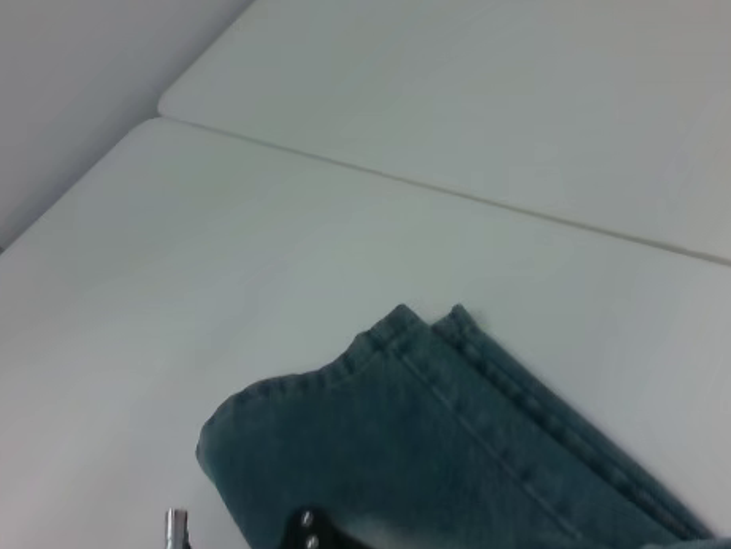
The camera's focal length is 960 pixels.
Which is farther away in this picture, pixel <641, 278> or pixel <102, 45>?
Pixel <102, 45>
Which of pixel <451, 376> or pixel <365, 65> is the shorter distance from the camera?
Pixel <451, 376>
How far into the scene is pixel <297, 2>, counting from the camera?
96.7 centimetres
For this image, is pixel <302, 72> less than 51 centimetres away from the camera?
No
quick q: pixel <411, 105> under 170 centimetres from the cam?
Yes
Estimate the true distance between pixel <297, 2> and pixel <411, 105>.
27.1 centimetres
